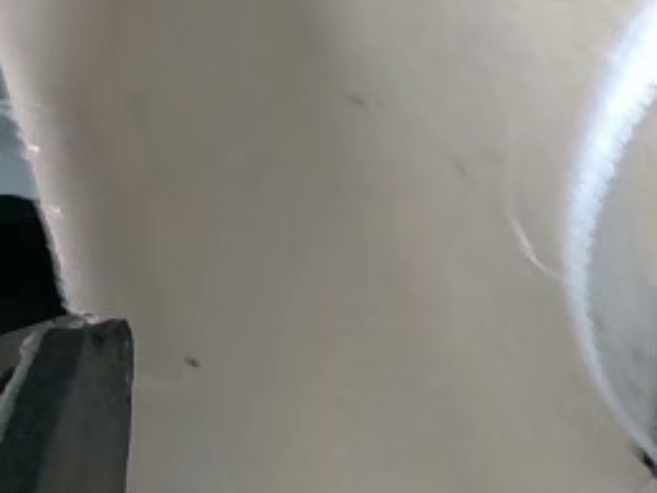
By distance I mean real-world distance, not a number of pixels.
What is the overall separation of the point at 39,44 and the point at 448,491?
18.1 cm

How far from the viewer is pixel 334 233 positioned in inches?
8.12

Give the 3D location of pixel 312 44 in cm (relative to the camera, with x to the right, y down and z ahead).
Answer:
(-0.4, -4.5, 22.1)

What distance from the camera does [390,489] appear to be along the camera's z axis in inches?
7.33

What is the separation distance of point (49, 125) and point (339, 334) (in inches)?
4.72

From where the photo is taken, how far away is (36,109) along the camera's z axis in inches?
10.98

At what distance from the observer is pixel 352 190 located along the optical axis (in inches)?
8.10

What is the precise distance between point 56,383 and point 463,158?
0.414 ft

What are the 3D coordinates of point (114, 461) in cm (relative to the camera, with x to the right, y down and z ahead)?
(-2.0, 2.0, 9.2)

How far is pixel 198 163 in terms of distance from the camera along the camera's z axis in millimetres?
235

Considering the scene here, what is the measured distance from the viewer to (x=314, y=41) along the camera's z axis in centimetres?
22.0

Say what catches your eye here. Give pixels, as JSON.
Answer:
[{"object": "free strap", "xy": [622, 183]}]

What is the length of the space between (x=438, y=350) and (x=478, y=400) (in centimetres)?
1.3

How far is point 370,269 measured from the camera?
19.9 cm

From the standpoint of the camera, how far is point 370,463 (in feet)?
0.624
